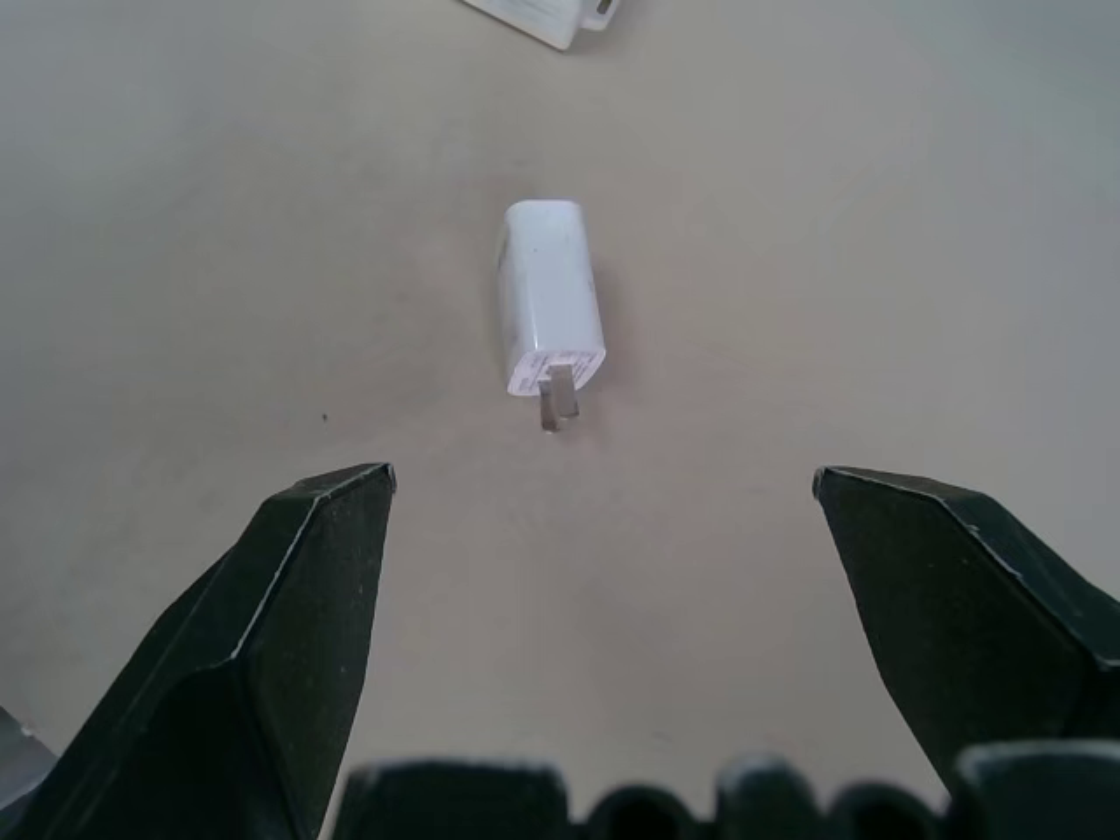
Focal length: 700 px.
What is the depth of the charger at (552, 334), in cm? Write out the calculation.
Physical size ≈ 6.5 cm
Opposite edges: (538, 200), (561, 418)
Size in pixels = √((561 - 538)² + (418 - 200)²) = 219 px
Distance from the camera = focal length × physical size / size in pixels = 700 × 6.5 / 219 = 20.8 cm
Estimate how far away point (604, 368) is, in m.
0.23
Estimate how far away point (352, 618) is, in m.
0.08
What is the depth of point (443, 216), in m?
0.23
